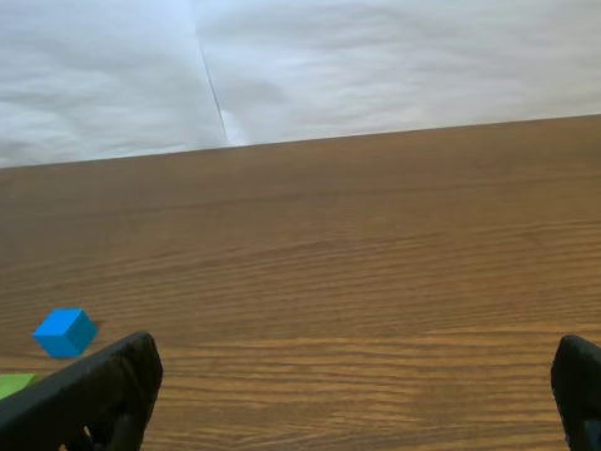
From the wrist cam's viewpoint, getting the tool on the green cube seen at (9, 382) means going down.
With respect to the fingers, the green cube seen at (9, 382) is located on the left.
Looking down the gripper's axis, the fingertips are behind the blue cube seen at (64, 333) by 16 cm.
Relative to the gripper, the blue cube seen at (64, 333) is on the left.
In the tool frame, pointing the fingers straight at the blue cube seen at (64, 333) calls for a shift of 22 cm left and 14 cm down.
